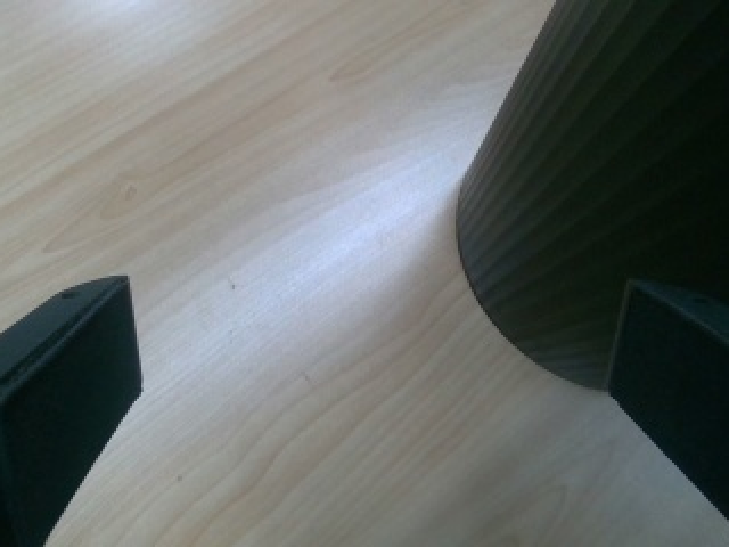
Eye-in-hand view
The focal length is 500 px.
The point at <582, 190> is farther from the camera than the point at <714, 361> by 104 mm.
